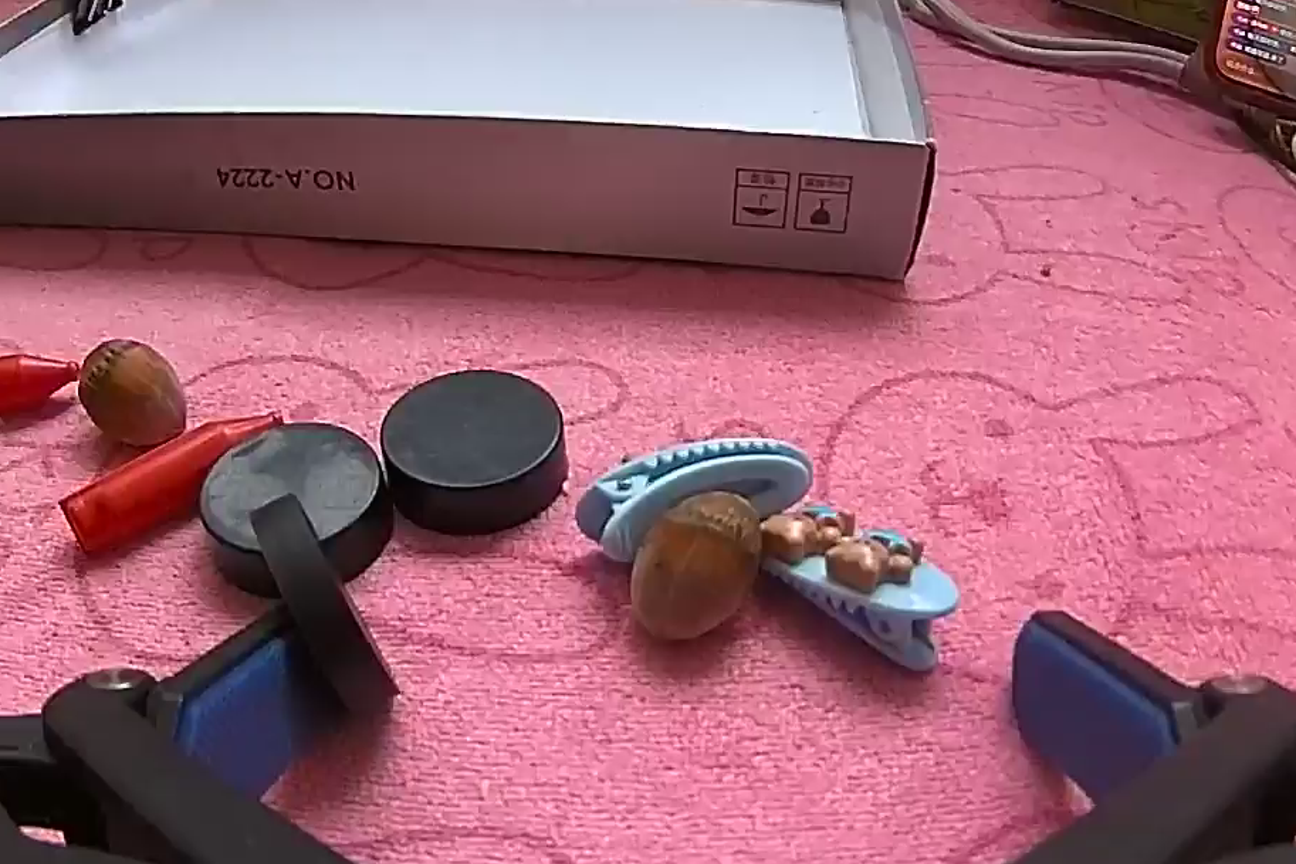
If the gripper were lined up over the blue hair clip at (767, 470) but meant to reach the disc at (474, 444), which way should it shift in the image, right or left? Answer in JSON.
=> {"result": "left"}
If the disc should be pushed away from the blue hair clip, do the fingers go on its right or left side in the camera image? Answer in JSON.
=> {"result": "right"}
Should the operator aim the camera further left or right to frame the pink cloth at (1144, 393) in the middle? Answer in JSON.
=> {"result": "right"}
